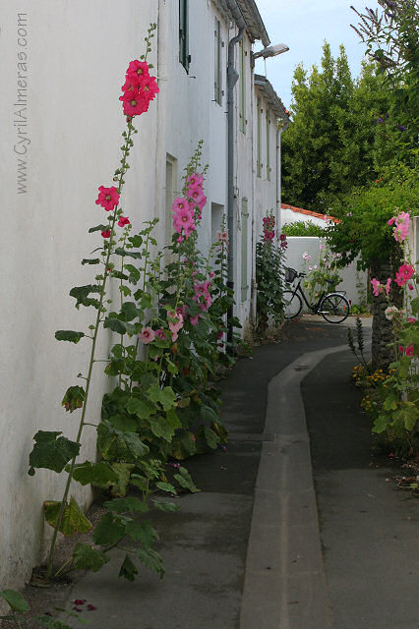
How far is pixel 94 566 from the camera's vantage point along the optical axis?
443 cm

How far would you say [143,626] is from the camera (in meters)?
4.12

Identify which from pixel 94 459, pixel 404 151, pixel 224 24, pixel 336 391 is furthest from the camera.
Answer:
pixel 224 24

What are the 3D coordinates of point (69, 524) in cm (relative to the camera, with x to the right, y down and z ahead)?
(-70, 105, 461)

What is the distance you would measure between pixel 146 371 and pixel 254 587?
1.92m

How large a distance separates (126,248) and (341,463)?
8.69ft

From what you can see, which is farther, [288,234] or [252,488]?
[288,234]

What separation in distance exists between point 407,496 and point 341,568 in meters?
1.56

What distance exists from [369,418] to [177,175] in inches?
126

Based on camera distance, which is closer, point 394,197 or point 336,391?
point 394,197

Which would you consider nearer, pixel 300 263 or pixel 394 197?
pixel 394 197

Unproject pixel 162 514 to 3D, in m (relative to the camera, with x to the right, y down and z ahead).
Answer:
(-0.30, 1.29, 5.94)

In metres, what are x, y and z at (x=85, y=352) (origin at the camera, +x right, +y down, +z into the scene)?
(-0.74, 0.23, 5.51)

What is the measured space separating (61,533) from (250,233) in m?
12.9

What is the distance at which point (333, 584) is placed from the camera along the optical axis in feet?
15.4

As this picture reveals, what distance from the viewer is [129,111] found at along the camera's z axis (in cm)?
480

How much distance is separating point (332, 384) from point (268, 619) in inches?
308

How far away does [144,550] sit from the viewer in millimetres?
4469

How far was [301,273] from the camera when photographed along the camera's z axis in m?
23.6

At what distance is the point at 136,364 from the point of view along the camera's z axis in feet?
20.2

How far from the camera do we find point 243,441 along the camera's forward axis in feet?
27.5

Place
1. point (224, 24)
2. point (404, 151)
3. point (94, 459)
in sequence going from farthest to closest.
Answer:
1. point (224, 24)
2. point (404, 151)
3. point (94, 459)

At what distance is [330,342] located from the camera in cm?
1783
